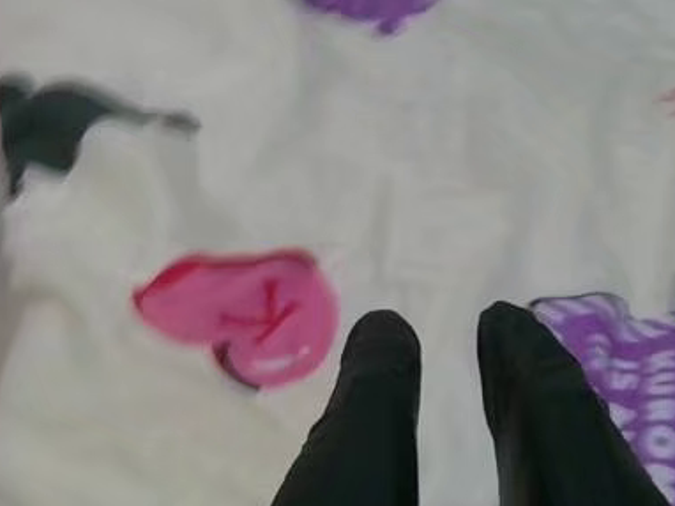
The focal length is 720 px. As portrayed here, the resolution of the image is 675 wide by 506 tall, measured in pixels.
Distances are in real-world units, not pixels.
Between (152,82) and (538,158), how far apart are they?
206 millimetres

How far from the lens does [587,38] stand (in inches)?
16.68

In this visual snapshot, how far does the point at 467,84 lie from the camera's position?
0.386m

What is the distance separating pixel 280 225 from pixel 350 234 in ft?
0.097

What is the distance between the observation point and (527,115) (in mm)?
358

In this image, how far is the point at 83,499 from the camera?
8.12 inches

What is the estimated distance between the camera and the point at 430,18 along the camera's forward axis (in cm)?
45.1

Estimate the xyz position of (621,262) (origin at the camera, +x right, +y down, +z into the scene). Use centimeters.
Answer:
(10.7, 0.4, 26.7)

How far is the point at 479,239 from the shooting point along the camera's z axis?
28.7 centimetres

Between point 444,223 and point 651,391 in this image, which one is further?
point 444,223

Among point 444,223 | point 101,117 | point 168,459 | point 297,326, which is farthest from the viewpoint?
point 101,117

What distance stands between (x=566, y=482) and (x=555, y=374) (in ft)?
0.050

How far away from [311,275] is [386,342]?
0.592 feet

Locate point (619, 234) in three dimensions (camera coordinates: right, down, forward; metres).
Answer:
(0.109, -0.007, 0.275)

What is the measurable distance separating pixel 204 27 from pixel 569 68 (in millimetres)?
218

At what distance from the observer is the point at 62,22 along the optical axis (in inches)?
18.99

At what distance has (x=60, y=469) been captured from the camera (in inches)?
8.42

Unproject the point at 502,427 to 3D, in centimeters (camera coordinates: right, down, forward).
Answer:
(2.0, 2.1, 8.6)

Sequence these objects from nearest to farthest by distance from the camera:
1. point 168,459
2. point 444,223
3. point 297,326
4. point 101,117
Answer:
point 168,459 < point 297,326 < point 444,223 < point 101,117

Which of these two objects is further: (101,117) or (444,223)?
(101,117)

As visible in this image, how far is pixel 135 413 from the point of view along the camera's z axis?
22.4 cm

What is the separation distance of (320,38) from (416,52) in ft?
0.193

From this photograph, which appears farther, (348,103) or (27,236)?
(348,103)
